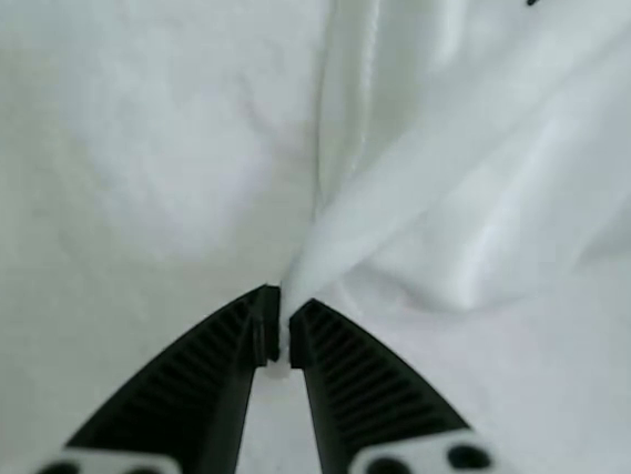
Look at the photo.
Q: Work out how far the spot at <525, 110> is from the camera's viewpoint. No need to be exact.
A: 12 cm
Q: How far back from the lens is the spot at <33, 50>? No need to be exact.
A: 14 cm
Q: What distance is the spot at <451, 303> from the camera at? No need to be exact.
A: 13 cm
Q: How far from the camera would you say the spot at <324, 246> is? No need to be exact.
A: 13 cm
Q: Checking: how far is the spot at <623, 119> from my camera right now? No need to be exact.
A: 12 cm
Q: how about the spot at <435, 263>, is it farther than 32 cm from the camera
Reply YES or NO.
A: NO
